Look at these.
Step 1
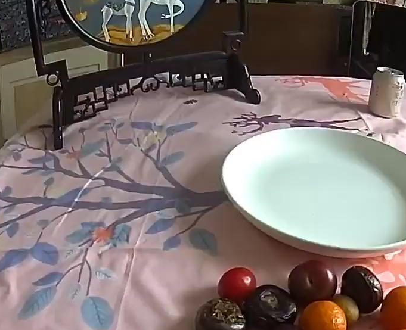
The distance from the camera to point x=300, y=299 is 26.5 cm.
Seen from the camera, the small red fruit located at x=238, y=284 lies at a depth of 28.0 cm.
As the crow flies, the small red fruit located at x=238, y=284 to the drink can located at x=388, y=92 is 52.1 cm.
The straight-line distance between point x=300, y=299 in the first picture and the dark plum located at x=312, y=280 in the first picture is 1.8 cm.
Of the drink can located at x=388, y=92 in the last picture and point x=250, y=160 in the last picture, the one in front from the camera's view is point x=250, y=160 in the last picture.
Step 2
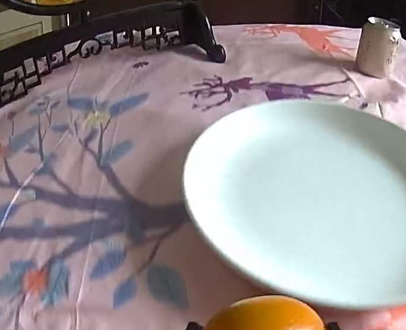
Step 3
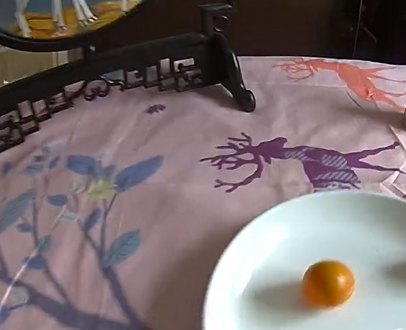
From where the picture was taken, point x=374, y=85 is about 56.5 cm away.
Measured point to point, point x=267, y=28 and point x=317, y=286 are 102.1 cm apart.
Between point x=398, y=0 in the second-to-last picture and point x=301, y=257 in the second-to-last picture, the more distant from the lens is point x=398, y=0 in the second-to-last picture.
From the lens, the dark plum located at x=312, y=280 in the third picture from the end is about 26.6 cm away.
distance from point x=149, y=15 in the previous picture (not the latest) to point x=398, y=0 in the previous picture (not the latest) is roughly 100.9 cm
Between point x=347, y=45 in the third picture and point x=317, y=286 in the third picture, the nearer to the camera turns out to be point x=317, y=286 in the third picture.
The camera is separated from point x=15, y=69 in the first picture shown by 140.4 cm.
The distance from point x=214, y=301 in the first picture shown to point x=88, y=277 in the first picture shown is 13.3 cm.
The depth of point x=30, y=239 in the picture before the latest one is 30.6 cm.
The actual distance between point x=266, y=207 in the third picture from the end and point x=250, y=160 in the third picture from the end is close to 8.3 cm.
